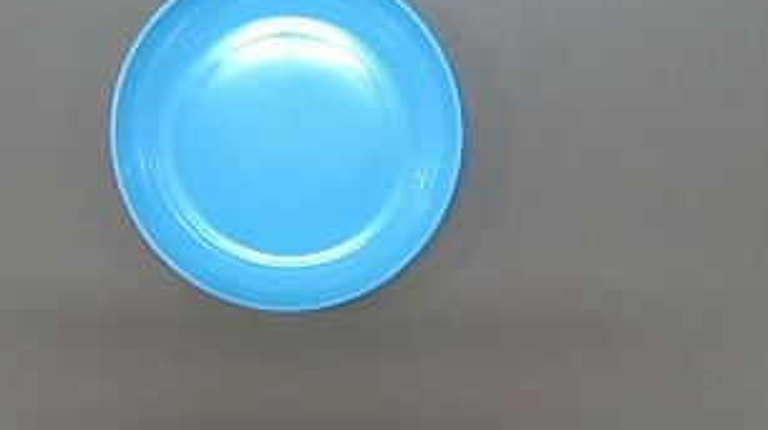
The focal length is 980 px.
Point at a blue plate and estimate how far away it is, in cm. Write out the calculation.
Location: (285, 124)
Opposite edges: (161, 9), (411, 258)
Apparent size = √((411 − 161)² + (258 − 9)²) = 353 px
Actual size ≈ 19.7 cm
Depth = focal length × actual size / apparent size = 980 × 19.7 / 353 = 54.7 cm
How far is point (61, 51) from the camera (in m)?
0.566
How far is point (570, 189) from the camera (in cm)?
56.9
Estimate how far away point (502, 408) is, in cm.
59.5
